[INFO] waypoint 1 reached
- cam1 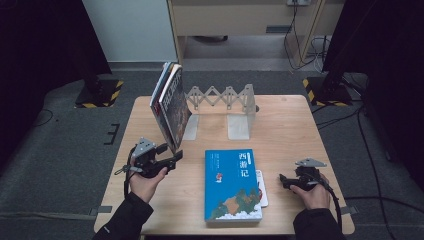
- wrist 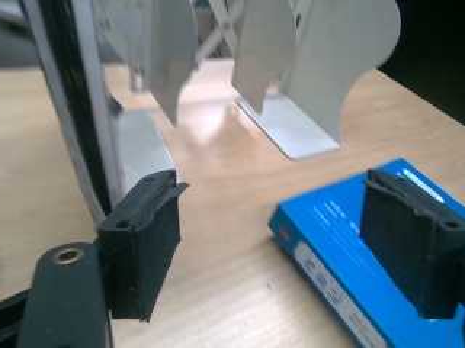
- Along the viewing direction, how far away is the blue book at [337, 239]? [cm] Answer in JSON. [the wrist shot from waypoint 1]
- {"result_cm": 23.6}
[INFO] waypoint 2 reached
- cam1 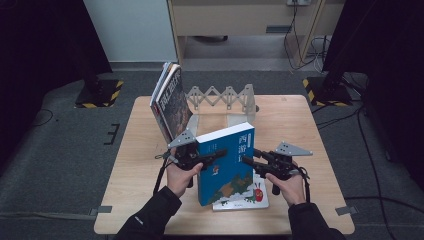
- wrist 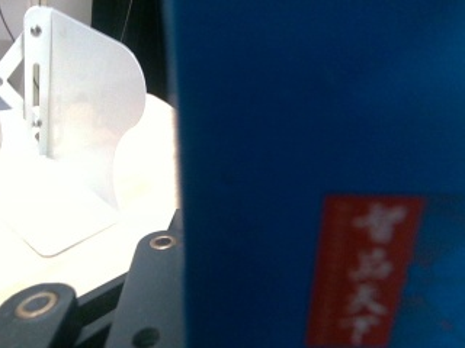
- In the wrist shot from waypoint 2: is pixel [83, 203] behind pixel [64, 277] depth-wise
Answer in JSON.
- {"result": true}
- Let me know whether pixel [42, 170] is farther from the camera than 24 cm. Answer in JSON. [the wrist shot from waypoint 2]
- {"result": true}
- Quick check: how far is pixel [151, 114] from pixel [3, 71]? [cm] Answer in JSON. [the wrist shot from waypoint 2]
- {"result_cm": 28.1}
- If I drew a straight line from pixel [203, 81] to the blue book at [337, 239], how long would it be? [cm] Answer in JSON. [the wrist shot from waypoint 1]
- {"result_cm": 31.5}
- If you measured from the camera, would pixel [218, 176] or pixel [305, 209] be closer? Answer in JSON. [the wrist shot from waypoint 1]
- {"result": "pixel [305, 209]"}
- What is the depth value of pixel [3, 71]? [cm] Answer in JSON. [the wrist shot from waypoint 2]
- {"result_cm": 30.3}
